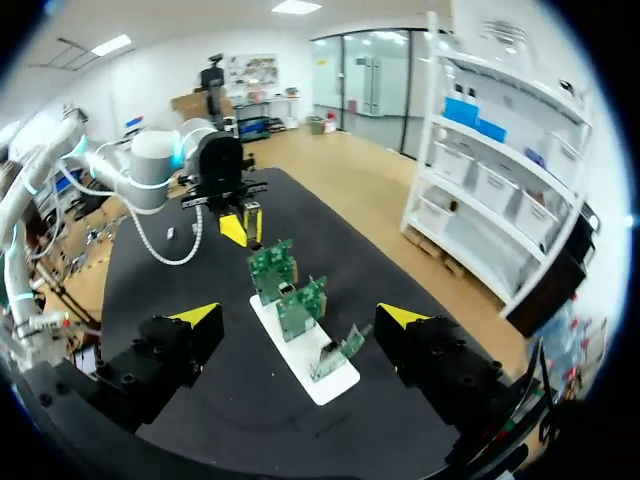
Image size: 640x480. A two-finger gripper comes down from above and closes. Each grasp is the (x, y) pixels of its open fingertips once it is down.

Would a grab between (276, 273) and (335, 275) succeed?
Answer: No

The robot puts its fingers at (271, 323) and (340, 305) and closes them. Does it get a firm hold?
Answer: No

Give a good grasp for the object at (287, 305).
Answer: [[270, 319], [331, 285]]

